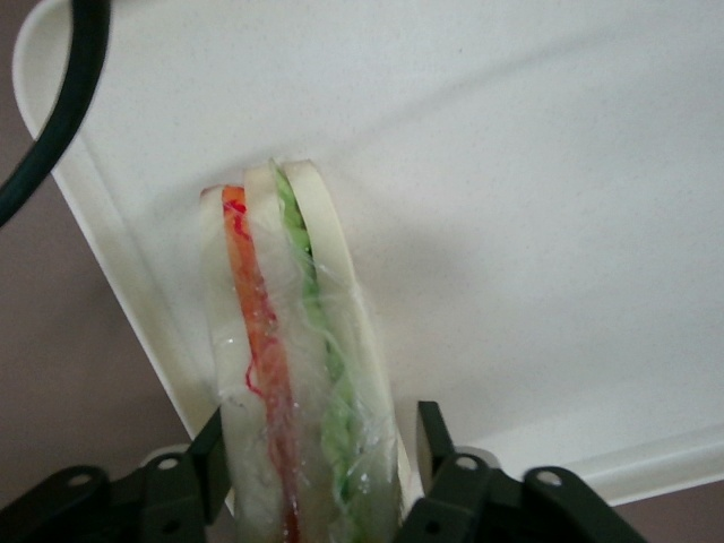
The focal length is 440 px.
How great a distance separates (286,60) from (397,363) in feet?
0.426

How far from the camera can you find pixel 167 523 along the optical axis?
0.085 m

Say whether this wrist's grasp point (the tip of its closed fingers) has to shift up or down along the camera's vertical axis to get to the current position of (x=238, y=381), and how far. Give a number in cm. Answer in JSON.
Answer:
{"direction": "up", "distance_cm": 2.2}

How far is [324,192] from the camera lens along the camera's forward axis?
138mm

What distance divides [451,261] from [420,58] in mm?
78

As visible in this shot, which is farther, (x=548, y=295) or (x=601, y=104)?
(x=548, y=295)

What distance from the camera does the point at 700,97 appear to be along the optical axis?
162mm

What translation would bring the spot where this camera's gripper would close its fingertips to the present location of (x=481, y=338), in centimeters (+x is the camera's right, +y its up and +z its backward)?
(6.3, 2.6, -2.7)

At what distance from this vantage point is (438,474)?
4.35 inches

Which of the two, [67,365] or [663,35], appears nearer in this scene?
[663,35]

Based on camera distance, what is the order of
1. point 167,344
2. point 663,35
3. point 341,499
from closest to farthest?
point 341,499 → point 663,35 → point 167,344

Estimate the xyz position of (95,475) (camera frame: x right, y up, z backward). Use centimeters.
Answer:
(-6.8, -5.0, -11.1)

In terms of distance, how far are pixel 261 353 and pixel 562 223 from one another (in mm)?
128

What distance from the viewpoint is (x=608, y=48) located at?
0.158 m

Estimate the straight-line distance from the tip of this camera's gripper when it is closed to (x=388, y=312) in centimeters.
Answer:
4.9

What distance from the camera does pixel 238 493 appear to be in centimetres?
12.2

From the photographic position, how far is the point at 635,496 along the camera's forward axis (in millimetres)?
202

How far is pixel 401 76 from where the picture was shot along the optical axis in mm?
162

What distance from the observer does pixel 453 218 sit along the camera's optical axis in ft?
0.578

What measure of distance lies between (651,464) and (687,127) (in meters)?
0.150

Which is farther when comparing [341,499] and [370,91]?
[370,91]

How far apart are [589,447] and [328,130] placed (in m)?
0.184

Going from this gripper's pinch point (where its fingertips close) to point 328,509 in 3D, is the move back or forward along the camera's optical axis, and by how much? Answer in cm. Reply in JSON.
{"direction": "back", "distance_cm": 4.4}

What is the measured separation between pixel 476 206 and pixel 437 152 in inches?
1.05

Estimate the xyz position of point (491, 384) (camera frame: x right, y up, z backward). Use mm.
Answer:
(57, -48, -196)

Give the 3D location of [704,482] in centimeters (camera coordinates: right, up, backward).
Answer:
(15.6, -9.4, -20.2)

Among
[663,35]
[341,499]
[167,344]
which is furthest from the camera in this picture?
[167,344]
